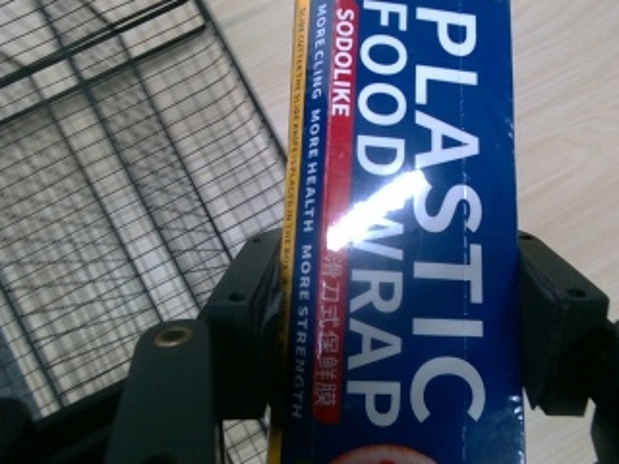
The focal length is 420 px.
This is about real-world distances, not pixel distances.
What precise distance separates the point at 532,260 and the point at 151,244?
328mm

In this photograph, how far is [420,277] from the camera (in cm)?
7.9

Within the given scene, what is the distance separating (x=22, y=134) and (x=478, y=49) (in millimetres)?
389

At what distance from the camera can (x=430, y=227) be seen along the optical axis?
82 mm

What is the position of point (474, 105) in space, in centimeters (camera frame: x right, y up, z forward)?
(3.6, 2.7, 8.7)

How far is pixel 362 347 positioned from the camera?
0.251ft

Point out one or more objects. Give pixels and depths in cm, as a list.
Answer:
- plastic wrap box (403, 232): 8.1 cm

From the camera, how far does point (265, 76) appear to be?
14.18 inches

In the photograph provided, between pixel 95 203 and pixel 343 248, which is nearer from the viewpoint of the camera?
pixel 343 248

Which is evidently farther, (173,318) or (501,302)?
(173,318)

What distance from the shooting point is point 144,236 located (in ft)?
1.176

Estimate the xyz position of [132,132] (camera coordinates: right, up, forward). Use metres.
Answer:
(-0.146, 0.083, 0.362)

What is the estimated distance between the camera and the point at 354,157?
3.33 inches

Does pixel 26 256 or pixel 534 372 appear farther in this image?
pixel 26 256

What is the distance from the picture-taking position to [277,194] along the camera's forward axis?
355 millimetres

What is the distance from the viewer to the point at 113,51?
1.193 ft

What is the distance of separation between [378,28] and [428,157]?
0.032 m

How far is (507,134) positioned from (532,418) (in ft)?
1.129
